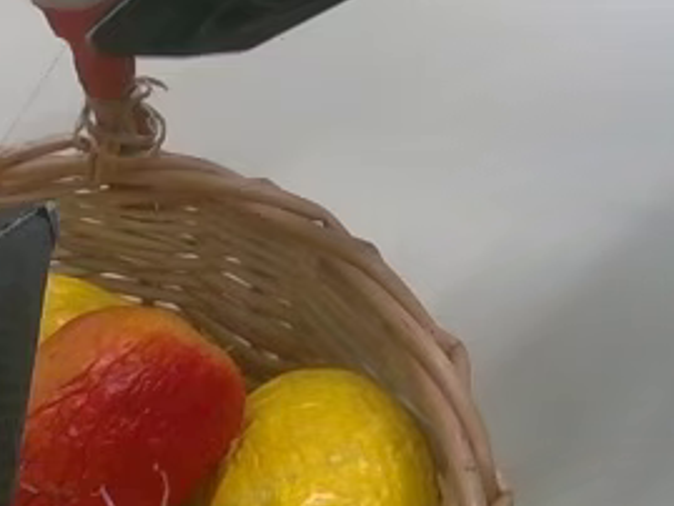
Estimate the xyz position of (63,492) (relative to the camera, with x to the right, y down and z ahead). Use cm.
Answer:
(-5.6, 4.9, 20.5)

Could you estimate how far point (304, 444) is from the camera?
22.1 centimetres

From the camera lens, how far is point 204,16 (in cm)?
18.8

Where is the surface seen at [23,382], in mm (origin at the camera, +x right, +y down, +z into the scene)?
(-29, 12, 90)

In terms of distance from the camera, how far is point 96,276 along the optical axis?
298 mm

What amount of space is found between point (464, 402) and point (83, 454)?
0.080 meters

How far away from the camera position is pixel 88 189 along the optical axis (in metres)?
0.274

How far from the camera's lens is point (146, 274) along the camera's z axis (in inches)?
11.47

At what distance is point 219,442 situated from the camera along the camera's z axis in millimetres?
227

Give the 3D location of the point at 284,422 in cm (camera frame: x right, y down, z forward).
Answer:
(-1.2, 3.8, 22.8)

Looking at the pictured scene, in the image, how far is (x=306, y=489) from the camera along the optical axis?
213 millimetres

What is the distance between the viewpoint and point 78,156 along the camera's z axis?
26.8 cm

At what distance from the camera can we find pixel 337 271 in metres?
0.244
